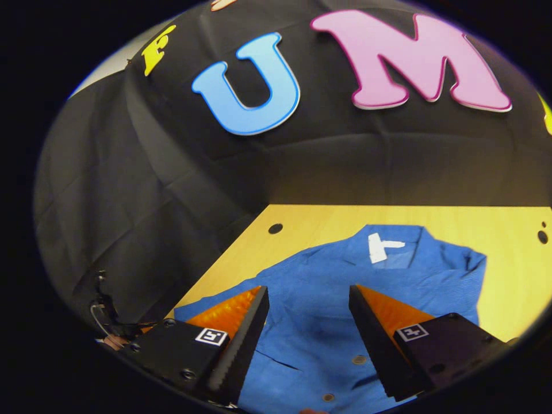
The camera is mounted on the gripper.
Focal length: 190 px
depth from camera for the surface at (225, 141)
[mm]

570mm, roughly.

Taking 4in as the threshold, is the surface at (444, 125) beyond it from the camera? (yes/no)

Yes.

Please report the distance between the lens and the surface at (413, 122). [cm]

Maybe 26.0cm.

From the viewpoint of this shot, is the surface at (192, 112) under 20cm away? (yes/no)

No.

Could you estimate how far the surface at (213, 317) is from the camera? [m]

About 0.092m.

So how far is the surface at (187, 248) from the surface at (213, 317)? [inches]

roughly 32.2in

